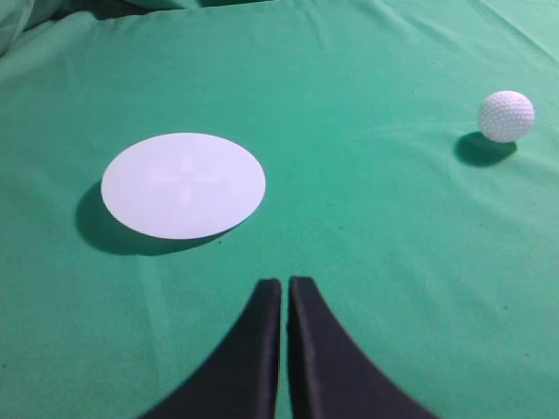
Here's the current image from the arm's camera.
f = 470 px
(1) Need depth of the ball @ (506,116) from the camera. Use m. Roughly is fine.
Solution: Somewhere near 0.35 meters.
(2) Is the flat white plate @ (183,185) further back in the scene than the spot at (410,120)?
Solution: No.
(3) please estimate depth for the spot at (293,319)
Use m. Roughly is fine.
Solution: The spot at (293,319) sits about 0.10 meters away.
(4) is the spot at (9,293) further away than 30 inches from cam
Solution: No.
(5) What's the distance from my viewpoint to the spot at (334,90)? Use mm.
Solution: It's roughly 453 millimeters from the lens.
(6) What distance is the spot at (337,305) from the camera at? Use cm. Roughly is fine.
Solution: It's roughly 27 centimeters from the lens.
